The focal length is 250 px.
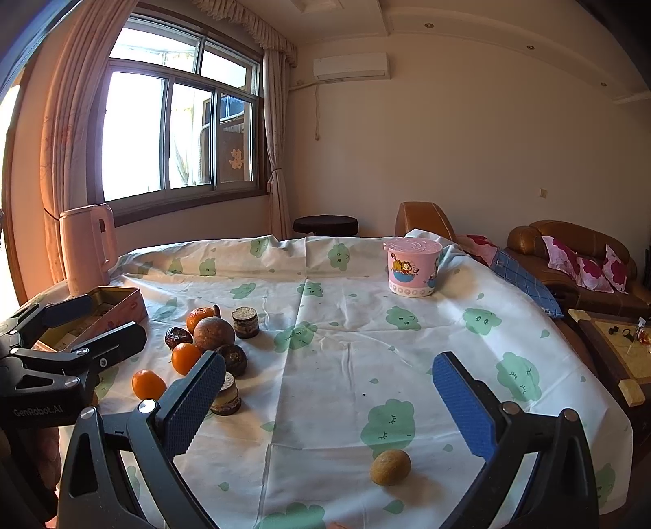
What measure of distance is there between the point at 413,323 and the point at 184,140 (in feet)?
6.424

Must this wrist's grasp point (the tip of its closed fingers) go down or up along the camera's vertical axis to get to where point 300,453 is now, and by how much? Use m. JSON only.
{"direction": "down", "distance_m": 0.094}

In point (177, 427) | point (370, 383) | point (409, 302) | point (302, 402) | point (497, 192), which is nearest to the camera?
point (177, 427)

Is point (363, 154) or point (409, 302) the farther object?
point (363, 154)

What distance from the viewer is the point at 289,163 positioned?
2470 millimetres

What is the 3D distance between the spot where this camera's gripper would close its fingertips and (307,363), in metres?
0.140

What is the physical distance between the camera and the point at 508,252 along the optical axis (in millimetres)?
1850

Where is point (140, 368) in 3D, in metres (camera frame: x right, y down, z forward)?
(-0.225, 0.105, 0.223)

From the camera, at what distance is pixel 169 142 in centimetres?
123.7

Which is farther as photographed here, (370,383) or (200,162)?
(200,162)

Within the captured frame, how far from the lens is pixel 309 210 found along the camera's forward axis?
2.663 meters

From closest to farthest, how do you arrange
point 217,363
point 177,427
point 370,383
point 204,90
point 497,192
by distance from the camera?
point 177,427 → point 217,363 → point 370,383 → point 204,90 → point 497,192

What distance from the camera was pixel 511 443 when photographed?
45 millimetres

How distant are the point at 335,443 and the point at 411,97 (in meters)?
2.749

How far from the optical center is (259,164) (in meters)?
2.248

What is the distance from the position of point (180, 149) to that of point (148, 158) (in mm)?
316

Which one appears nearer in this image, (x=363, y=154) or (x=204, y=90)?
(x=204, y=90)

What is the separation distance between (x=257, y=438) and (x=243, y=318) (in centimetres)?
16.0

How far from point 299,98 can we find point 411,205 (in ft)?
6.307

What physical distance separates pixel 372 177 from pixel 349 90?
102.1cm

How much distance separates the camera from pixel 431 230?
126.0 centimetres

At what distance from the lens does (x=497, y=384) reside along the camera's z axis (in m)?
0.198

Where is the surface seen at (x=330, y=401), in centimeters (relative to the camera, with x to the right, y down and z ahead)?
(0.2, 11.0, 20.8)

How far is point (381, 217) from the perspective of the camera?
2471 millimetres

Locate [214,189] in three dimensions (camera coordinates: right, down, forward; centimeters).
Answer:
(-93.4, -75.0, 180.5)

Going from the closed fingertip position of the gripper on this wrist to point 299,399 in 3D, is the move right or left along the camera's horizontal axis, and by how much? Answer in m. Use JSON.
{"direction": "left", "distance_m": 0.027}

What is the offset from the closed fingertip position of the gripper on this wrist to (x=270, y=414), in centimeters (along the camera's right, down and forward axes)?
(-5.1, 8.0, 6.2)
